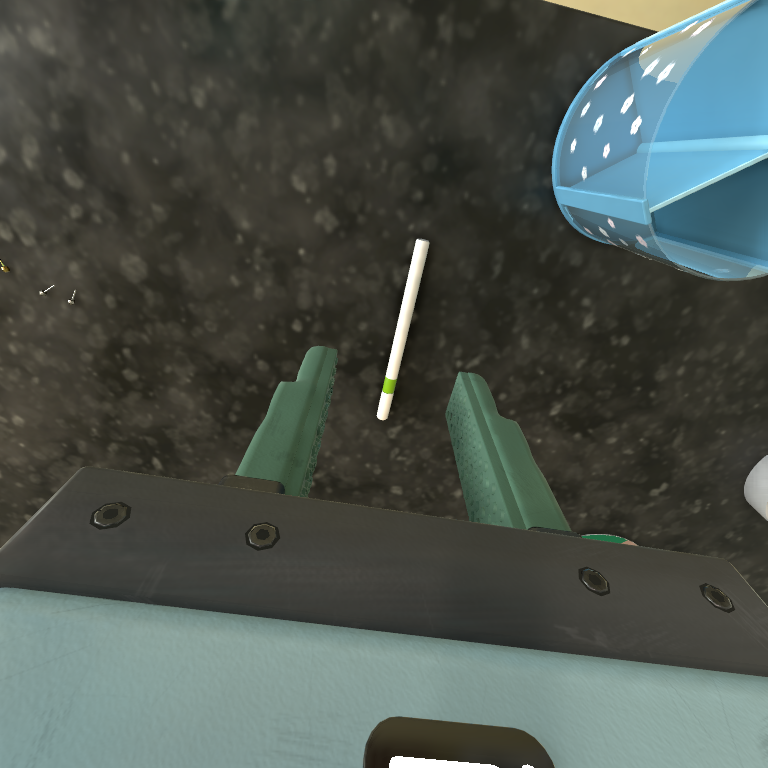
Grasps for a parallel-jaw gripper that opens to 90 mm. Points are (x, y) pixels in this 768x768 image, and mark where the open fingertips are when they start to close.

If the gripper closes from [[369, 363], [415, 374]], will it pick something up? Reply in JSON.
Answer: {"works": true}

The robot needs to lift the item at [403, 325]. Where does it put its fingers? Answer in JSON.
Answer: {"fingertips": [[379, 332], [420, 340]]}

